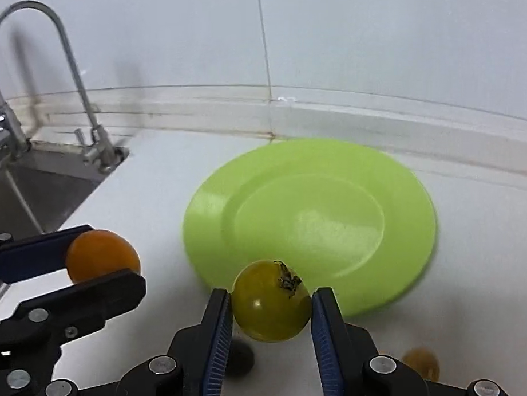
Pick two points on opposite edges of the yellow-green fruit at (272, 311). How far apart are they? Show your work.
Physical span ≈ 2.8 cm
Endpoints: (264, 260), (277, 342)
Span in pixels = √((277 - 264)² + (342 - 260)²) = 83 px
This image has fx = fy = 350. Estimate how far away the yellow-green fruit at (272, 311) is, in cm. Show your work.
Distance = focal length × physical span / span in pixels = 350 × 2.8 / 83 = 11.8 cm
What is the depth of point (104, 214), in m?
0.360
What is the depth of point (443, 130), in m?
0.350
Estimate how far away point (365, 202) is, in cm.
32.1
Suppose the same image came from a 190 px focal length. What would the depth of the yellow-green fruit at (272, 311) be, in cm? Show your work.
Distance = focal length × physical span / span in pixels = 190 × 2.8 / 83 = 6.4 cm
